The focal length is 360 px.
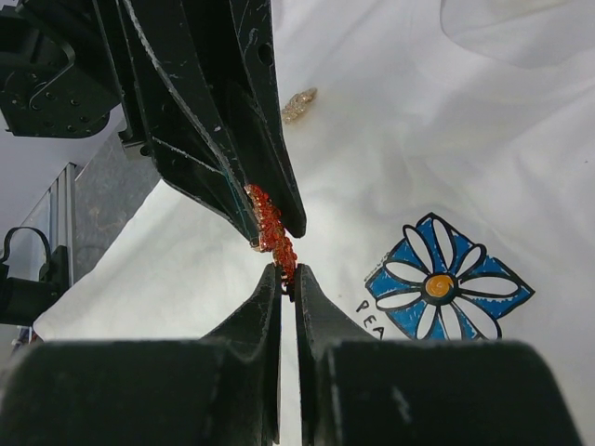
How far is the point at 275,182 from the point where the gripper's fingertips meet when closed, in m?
0.040

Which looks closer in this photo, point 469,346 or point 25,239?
point 469,346

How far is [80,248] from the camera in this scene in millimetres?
558

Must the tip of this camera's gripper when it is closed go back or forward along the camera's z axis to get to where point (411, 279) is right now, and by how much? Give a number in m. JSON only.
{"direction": "forward", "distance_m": 0.080}

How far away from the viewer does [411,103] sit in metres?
0.272

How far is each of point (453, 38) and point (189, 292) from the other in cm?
31.6

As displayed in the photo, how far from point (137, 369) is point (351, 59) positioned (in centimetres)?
34.1

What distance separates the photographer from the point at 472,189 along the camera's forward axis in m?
0.223

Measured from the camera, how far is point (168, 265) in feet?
1.293

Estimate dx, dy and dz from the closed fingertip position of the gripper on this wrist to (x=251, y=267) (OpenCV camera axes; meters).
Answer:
(-0.037, 0.017, 0.170)

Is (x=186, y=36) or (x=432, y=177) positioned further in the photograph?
(x=432, y=177)

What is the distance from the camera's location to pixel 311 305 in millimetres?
100

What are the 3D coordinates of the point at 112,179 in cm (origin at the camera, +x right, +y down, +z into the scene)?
(-28.5, -6.9, 56.3)

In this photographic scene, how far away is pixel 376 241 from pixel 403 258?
2.4 centimetres

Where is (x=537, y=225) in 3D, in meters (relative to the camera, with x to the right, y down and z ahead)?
(0.130, 0.001, 0.194)

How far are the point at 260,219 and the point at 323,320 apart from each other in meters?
0.062

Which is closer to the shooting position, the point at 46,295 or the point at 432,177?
the point at 432,177

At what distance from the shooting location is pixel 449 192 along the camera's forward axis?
0.233 meters

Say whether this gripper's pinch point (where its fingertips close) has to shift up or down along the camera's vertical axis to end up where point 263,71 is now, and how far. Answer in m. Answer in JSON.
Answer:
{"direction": "up", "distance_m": 0.087}

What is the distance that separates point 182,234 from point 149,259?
61 mm

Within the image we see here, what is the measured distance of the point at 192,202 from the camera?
0.406 metres

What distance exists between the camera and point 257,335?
0.080m

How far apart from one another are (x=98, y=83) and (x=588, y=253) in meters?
0.286

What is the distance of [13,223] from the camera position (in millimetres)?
761

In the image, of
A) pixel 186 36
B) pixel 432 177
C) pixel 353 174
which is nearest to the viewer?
pixel 186 36

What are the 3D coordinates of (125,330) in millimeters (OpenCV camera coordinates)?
(-189, 119, 403)

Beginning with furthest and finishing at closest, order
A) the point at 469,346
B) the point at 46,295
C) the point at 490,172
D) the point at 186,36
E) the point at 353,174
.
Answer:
1. the point at 46,295
2. the point at 353,174
3. the point at 490,172
4. the point at 186,36
5. the point at 469,346
